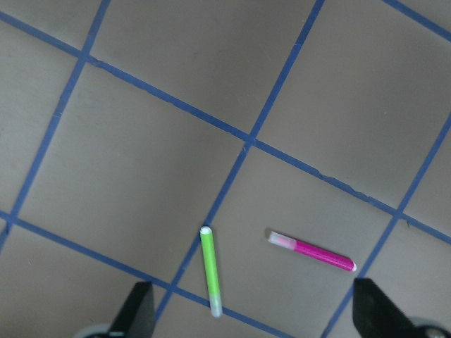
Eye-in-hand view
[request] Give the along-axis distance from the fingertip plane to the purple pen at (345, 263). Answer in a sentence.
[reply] Looking down the gripper's axis, the fingertips are behind the purple pen by 29.2 cm.
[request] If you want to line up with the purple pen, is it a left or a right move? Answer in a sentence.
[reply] Relative to the end effector, the purple pen falls on the right.
